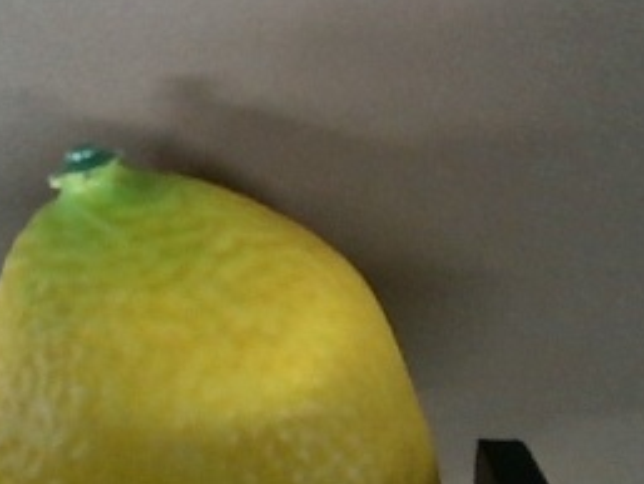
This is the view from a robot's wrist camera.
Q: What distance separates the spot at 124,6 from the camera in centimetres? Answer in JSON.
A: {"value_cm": 13.3}
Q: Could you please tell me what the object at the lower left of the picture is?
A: It is a lemon, possibly an artificial one.
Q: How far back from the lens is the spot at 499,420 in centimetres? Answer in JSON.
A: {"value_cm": 18.2}
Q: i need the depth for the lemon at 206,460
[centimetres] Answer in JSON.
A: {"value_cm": 11.5}
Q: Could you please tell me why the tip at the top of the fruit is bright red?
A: Actually, the tip is green, not red.
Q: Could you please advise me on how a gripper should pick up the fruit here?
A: Please grip it gently around its rounded sides, using only enough force to keep it from slipping.
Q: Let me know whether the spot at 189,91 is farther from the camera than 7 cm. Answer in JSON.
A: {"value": true}
